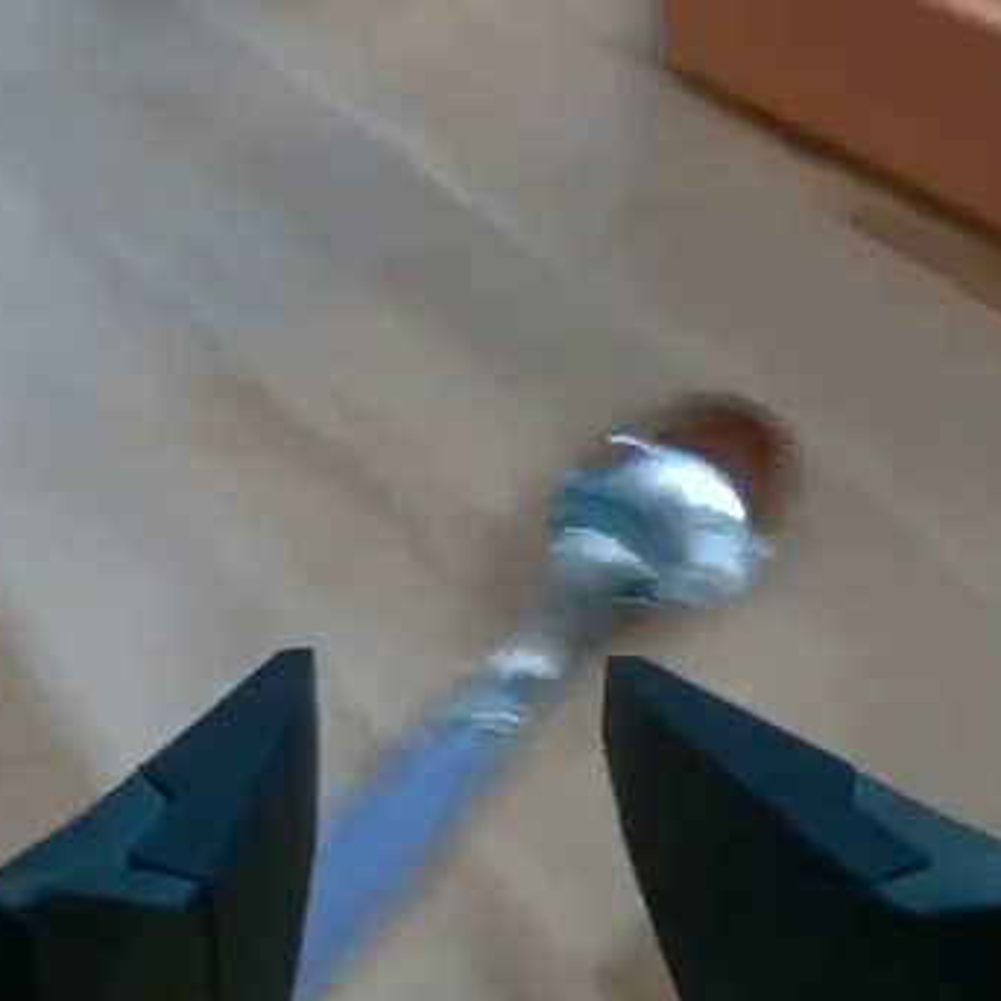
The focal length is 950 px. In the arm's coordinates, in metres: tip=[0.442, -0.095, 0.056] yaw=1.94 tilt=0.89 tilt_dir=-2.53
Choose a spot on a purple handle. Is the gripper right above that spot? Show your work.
Purple handle: pixel (414, 794)
Going straight down, the gripper lands at: (557, 794)
Gap right in the picture ≈ -0.023 m
Gap up in the picture ≈ -0.001 m
Picture right, in the arm's axes = (cos(yaw), sin(yaw)) = (cos(1.94), sin(1.94)) = (-0.361, 0.933)
Picture up, in the arm's axes = (-sin(yaw), cos(yaw)) = (-0.933, -0.361)
Move = gap right × picture right + gap up × picture up = -0.023 × (-0.361, 0.933) + (-0.001) × (-0.933, -0.361) = (0.009, -0.021) m
New position = tip + move = (0.442, -0.095) + (0.009, -0.021) = (0.451, -0.116) m
Distance to move = √(0.009² + (-0.021)²) = 0.023 m
Lined up (within 0.02 m)? 0.023 ≥ 0.02, so no
